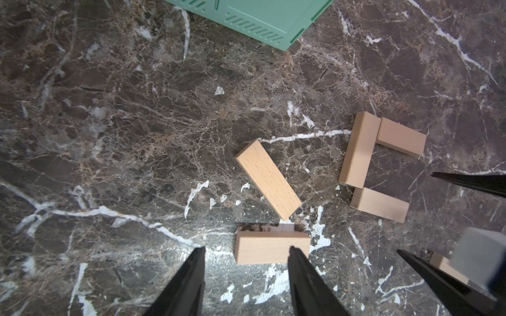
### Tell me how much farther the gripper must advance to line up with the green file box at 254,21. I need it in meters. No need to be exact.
0.14

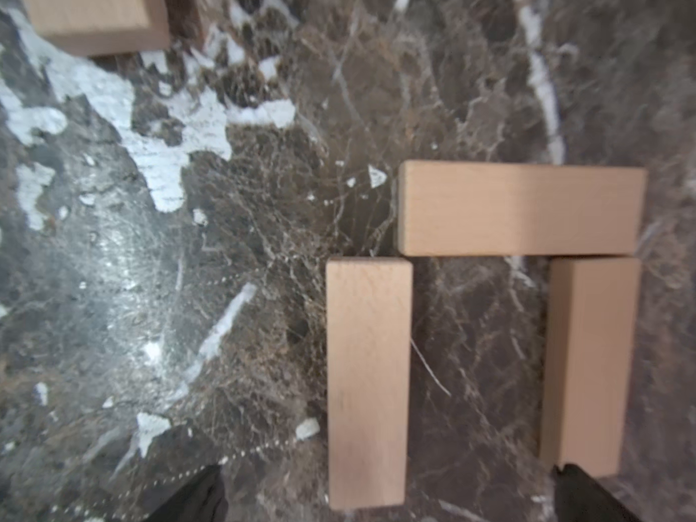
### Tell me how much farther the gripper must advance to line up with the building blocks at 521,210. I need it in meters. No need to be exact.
0.05

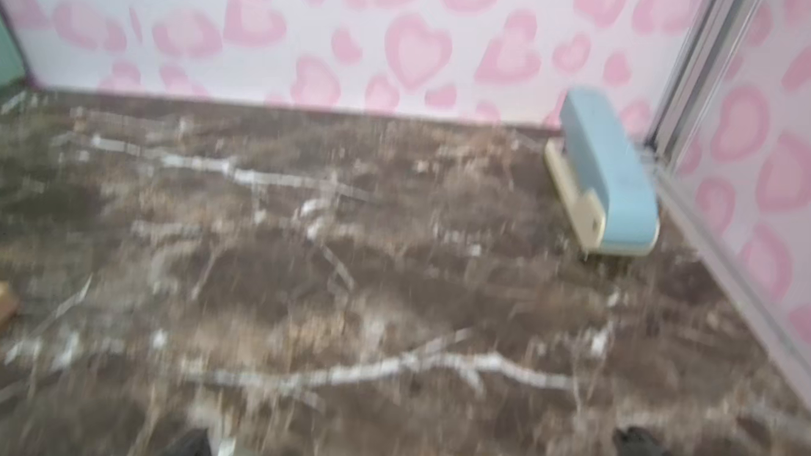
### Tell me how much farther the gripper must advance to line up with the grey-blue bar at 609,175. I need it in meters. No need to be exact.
0.20

